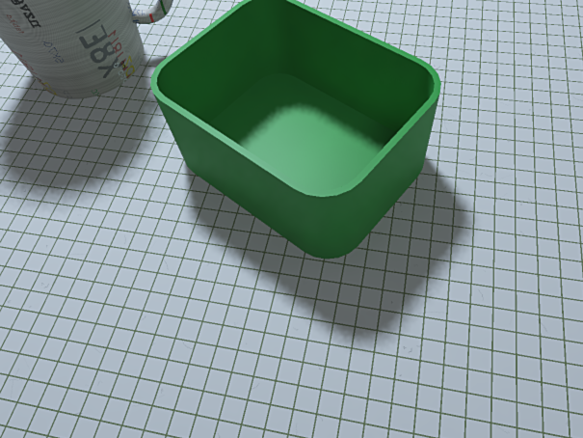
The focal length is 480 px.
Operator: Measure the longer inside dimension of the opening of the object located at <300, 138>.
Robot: about 132 mm
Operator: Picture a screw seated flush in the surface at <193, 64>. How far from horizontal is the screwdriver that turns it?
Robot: about 0°
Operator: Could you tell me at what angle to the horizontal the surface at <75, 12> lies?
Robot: about 86°
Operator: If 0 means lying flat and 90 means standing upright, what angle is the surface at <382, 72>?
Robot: about 90°
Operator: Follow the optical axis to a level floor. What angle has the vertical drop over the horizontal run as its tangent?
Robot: about 58°
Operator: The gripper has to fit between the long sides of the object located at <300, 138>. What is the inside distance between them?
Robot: about 99 mm
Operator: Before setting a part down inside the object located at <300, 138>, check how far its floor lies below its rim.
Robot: about 60 mm
